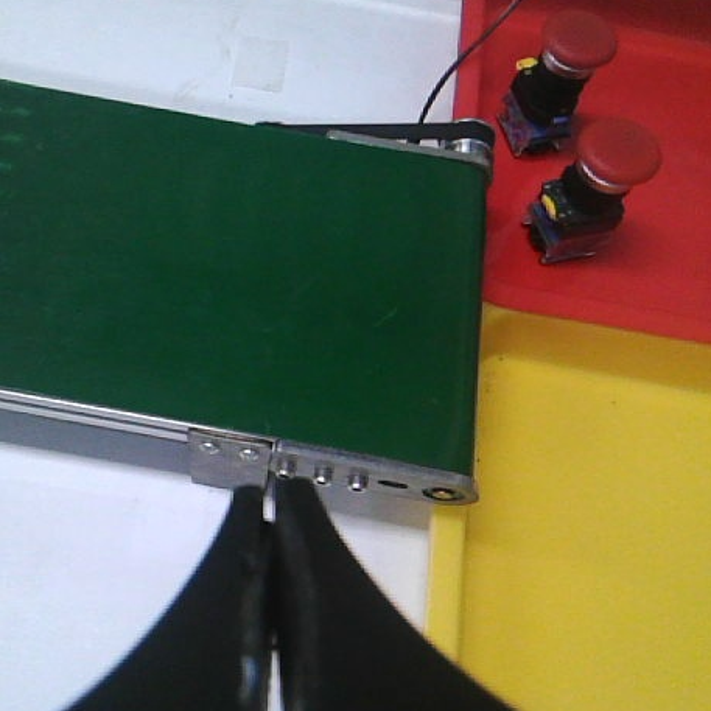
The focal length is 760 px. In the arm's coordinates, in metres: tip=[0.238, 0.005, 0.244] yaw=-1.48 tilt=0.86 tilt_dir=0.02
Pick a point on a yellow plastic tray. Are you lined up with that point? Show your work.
Yellow plastic tray: at (602, 581)
Going straight down, the gripper lands at: (247, 679)
Offset right in the image ≈ 0.158 m
Offset up in the image ≈ 0.039 m
Image right, in the arm's axes = (cos(yaw), sin(yaw)) = (cos(-1.48), sin(-1.48)) = (0.091, -0.996)
Image up, in the arm's axes = (-sin(yaw), cos(yaw)) = (0.996, 0.091)
Move = offset right * image right + offset up * image up = 0.158 * (0.091, -0.996) + 0.039 * (0.996, 0.091) = (0.053, -0.154) m
Target = tip + move = (0.238, 0.005) + (0.053, -0.154) = (0.291, -0.149) m
Distance to move = sqrt(0.053^2 + (-0.154)^2) = 0.163 m
Lined up (within 0.02 m)? 0.163 >= 0.02, so no
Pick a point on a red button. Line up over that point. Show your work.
Red button: at (581, 41)
Going straight down, the gripper lands at: (247, 679)
Offset right in the image ≈ 0.166 m
Offset up in the image ≈ 0.285 m
Image right, in the arm's axes = (cos(yaw), sin(yaw)) = (cos(-1.48), sin(-1.48)) = (0.091, -0.996)
Image up, in the arm's axes = (-sin(yaw), cos(yaw)) = (0.996, 0.091)
Move = offset right * image right + offset up * image up = 0.166 * (0.091, -0.996) + 0.285 * (0.996, 0.091) = (0.299, -0.139) m
Target = tip + move = (0.238, 0.005) + (0.299, -0.139) = (0.537, -0.134) m
Distance to move = sqrt(0.299^2 + (-0.139)^2) = 0.330 m
Already lined up (within 0.02 m)? 0.330 >= 0.02, so no
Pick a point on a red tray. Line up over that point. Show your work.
Red tray: at (682, 273)
Going straight down, the gripper lands at: (247, 679)
Offset right in the image ≈ 0.235 m
Offset up in the image ≈ 0.199 m
Image right, in the arm's axes = (cos(yaw), sin(yaw)) = (cos(-1.48), sin(-1.48)) = (0.091, -0.996)
Image up, in the arm's axes = (-sin(yaw), cos(yaw)) = (0.996, 0.091)
Move = offset right * image right + offset up * image up = 0.235 * (0.091, -0.996) + 0.199 * (0.996, 0.091) = (0.220, -0.216) m
Target = tip + move = (0.238, 0.005) + (0.220, -0.216) = (0.458, -0.211) m
Distance to move = sqrt(0.220^2 + (-0.216)^2) = 0.308 m
Already lined up (within 0.02 m)? 0.308 >= 0.02, so no
